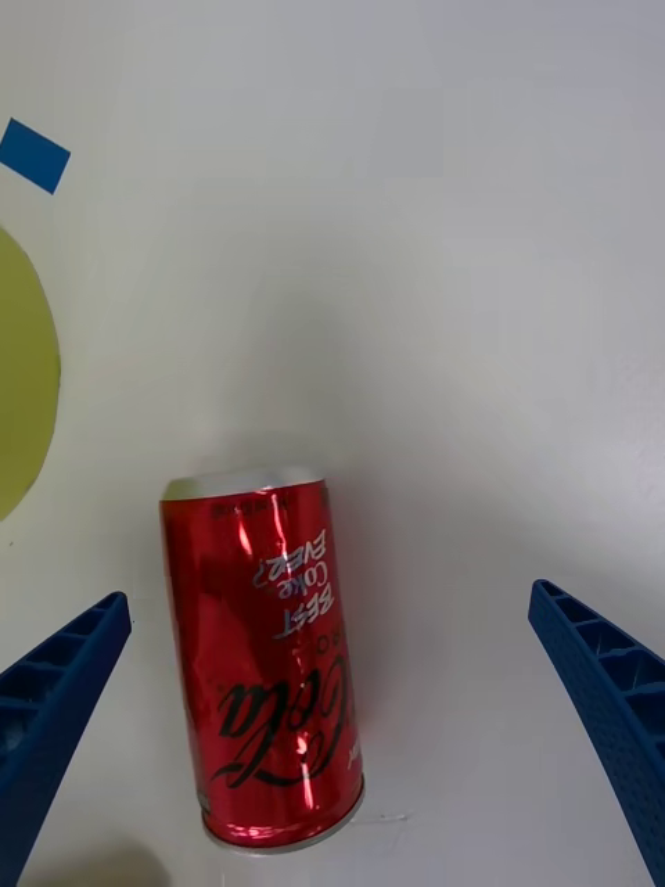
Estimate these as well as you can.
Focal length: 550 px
The physical width of the red can comes out to 4.8 cm.
In real life, the red can is about 10.3 cm long.
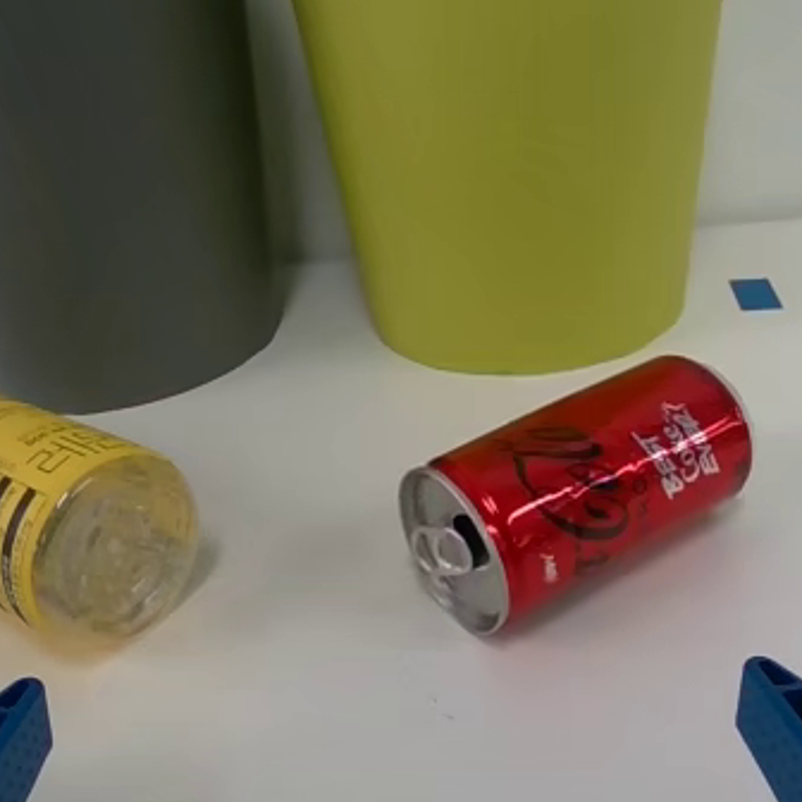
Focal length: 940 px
The physical width of the can comes out to 5.0 cm.
In real life, the can is about 11.2 cm long.
